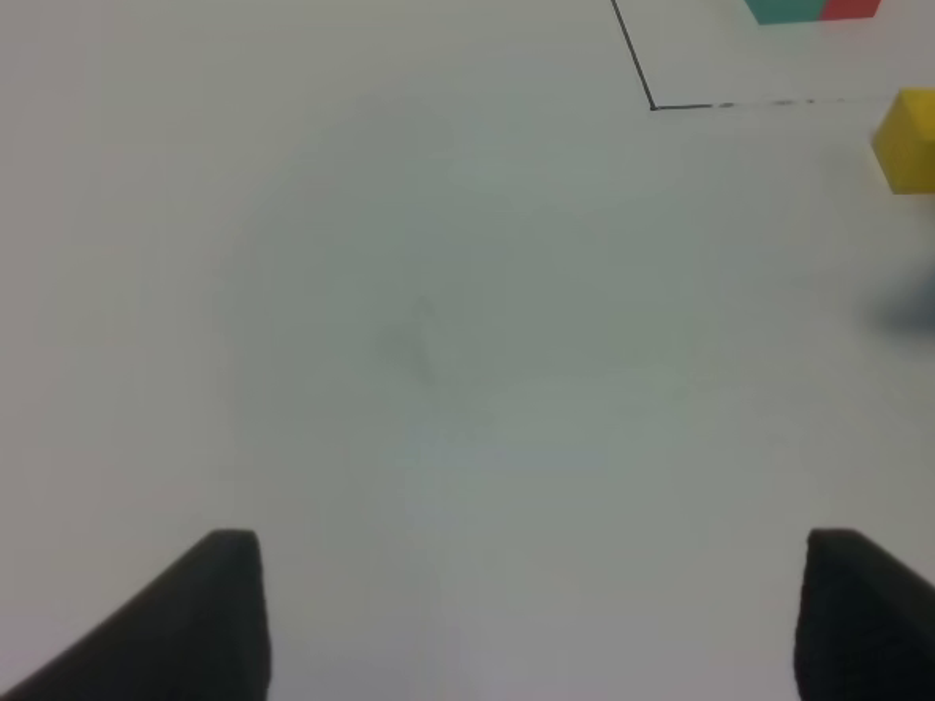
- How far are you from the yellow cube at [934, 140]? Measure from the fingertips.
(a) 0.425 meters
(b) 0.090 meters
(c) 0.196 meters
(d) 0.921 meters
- a
